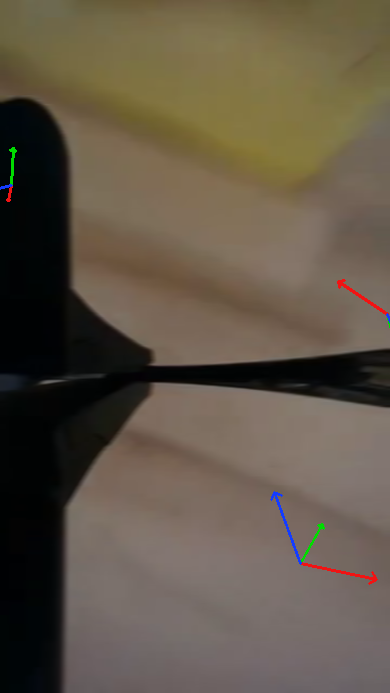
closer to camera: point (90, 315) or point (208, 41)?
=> Point (90, 315).
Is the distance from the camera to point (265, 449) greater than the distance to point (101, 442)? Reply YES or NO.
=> YES.
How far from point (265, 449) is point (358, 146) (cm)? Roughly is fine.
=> 15 centimetres.
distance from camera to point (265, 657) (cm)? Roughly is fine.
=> 17 centimetres.
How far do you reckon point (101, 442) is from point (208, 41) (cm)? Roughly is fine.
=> 19 centimetres.
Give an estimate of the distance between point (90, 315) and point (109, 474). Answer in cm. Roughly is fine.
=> 13 centimetres.
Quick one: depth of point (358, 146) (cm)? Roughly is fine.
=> 16 centimetres.
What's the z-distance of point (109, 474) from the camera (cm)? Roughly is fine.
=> 18 centimetres.
